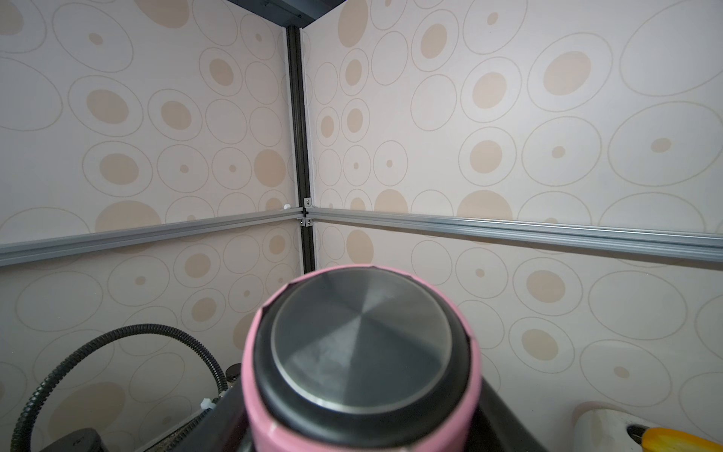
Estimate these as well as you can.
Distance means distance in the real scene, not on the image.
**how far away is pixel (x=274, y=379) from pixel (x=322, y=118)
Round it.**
78 centimeters

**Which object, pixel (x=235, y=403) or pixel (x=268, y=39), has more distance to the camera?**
pixel (x=268, y=39)

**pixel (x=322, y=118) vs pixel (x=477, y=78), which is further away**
pixel (x=322, y=118)

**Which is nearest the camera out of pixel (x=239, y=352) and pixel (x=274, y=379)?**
pixel (x=274, y=379)

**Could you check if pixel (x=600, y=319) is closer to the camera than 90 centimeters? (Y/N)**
Y

